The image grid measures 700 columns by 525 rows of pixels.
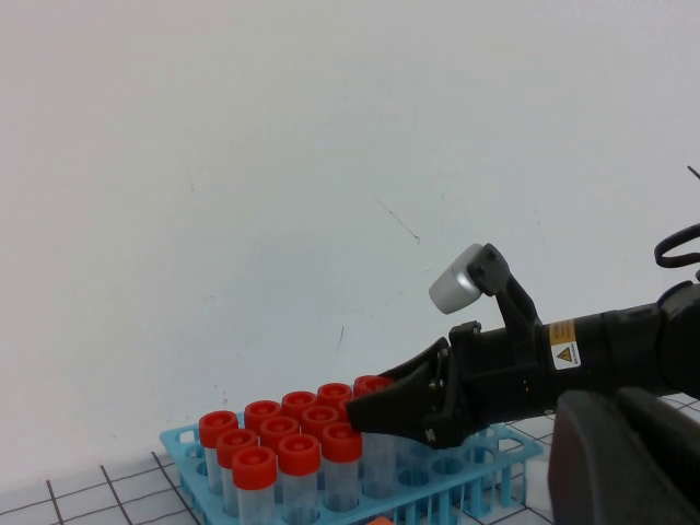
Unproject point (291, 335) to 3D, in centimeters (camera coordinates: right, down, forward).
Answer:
(-7.2, 7.7, 78.0)

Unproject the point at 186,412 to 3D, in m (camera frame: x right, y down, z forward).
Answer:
(-0.181, 0.156, 0.728)

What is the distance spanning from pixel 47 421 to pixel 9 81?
319 mm

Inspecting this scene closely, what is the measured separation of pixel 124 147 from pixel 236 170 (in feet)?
0.380

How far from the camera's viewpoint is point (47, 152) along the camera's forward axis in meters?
0.607

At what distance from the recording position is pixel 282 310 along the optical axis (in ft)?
2.518

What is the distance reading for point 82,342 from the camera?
2.151 feet

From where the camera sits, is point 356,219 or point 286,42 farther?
point 356,219

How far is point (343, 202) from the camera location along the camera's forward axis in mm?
782

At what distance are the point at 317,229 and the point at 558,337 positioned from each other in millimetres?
381

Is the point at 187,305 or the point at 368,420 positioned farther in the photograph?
the point at 187,305

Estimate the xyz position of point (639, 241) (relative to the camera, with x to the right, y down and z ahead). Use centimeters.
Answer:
(46.3, -4.6, 108.6)

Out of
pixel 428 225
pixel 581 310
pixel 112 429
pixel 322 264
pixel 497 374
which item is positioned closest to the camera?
pixel 497 374

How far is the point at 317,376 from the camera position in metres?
0.811

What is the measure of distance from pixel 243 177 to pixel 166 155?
8.4 cm

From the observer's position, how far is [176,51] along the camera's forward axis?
2.130 feet

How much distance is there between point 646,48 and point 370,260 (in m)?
0.554

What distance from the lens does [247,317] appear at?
74.6 cm

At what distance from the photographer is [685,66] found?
1.056m

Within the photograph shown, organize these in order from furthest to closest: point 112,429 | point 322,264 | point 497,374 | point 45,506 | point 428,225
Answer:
point 428,225
point 322,264
point 112,429
point 45,506
point 497,374

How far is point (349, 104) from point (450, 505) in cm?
44.5

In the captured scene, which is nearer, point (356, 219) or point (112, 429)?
point (112, 429)

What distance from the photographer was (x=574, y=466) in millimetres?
102
